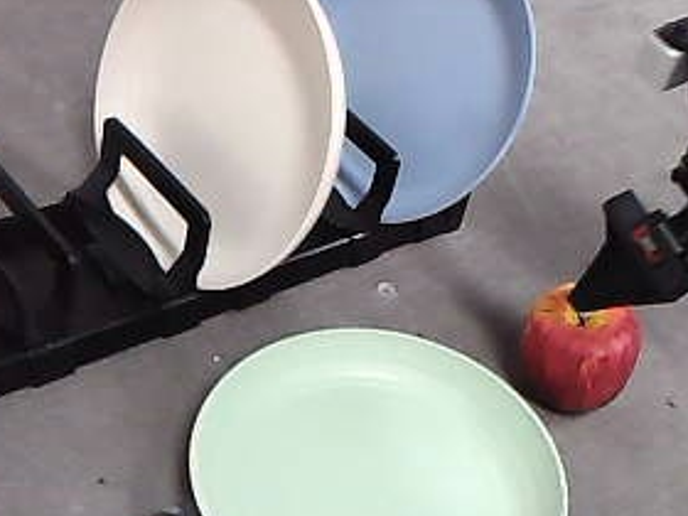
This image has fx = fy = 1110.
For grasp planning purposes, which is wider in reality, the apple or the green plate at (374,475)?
green plate

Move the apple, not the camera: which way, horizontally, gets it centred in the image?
left

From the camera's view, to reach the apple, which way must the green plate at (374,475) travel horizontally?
right

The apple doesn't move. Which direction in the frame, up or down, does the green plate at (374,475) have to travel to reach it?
up

